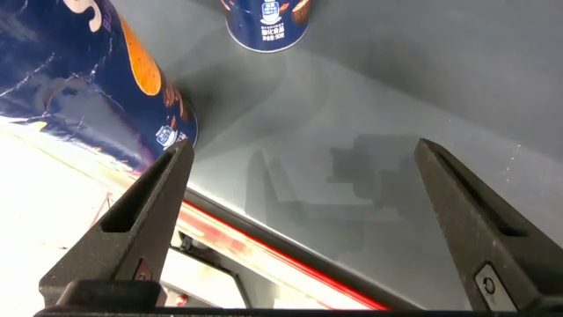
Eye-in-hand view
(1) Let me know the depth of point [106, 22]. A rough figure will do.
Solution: 10 centimeters
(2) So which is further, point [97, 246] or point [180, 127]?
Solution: point [180, 127]
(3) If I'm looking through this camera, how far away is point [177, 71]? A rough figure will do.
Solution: 22 centimeters
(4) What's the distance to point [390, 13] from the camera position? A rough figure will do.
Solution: 24 centimeters
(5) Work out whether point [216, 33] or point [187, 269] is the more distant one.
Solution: point [187, 269]
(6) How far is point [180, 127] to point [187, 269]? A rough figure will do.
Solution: 82 centimeters
